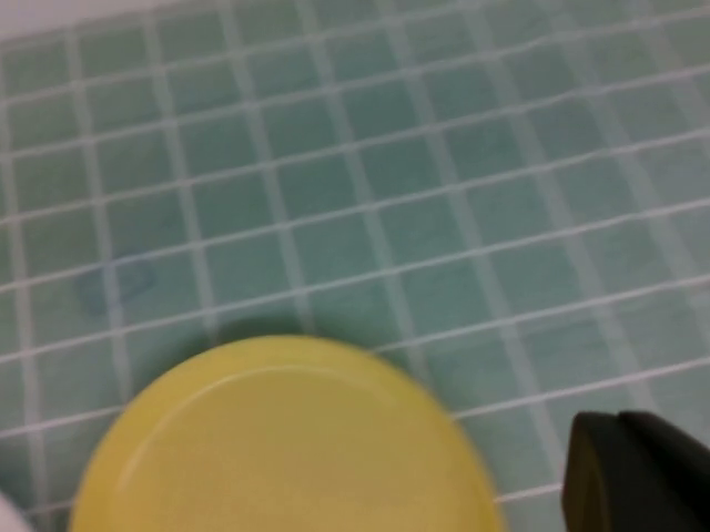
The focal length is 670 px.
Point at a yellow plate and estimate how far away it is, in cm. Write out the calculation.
Position in the image: (282, 443)
Endpoints: (107, 433), (463, 433)
Size in pixels = 463 - 107 = 356 px
Actual size: about 17.6 cm
Distance from the camera = focal length * actual size / size in pixels = 670 * 17.6 / 356 = 33.1 cm
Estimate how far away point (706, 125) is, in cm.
40.4
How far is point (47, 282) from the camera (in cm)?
39.2
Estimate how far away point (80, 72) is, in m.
0.44
